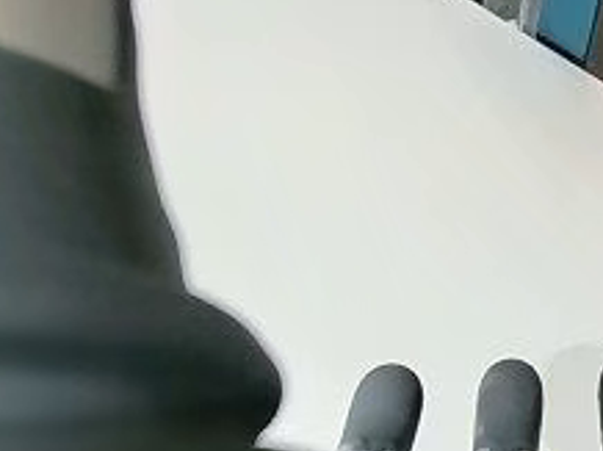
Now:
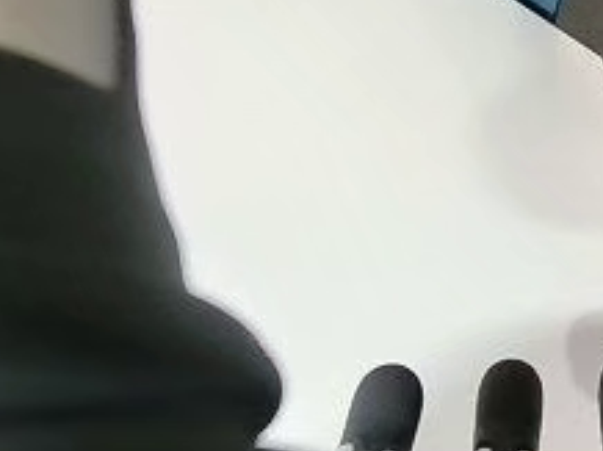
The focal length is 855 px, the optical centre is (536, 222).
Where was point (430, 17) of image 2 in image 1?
[463, 62]
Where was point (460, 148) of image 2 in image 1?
[501, 185]
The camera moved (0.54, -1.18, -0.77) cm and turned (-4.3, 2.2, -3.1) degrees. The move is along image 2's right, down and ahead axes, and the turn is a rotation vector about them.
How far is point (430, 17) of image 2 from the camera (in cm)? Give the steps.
Match in image 1: (463, 62)
Lens distortion: small
Without the rotation = (463, 62) rotated by (4.3, -2.2, 3.1) degrees = (439, -11)
Disparity in y = -11 - 17 = -28 px
Pixels from centre = -11 - 222 = -233 px
Depth = (focal length * move down - pixels from centre * move ahead) / disparity = (855 * (-1.18) - (-233) * (-0.77)) / (-28) = (-1008.9 - 179.41) / (-28) = -1188.31 / (-28) = 42.4 cm
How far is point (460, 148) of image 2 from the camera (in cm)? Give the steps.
Match in image 1: (501, 185)
Lens distortion: small
Without the rotation = (501, 185) rotated by (4.3, -2.2, 3.1) degrees = (472, 117)
Disparity in y = 117 - 148 = -31 px
Pixels from centre = 117 - 222 = -105 px
Depth = (focal length * move down - pixels from centre * move ahead) / disparity = (855 * (-1.18) - (-105) * (-0.77)) / (-31) = (-1008.9 - 80.85) / (-31) = -1089.75 / (-31) = 35.2 cm
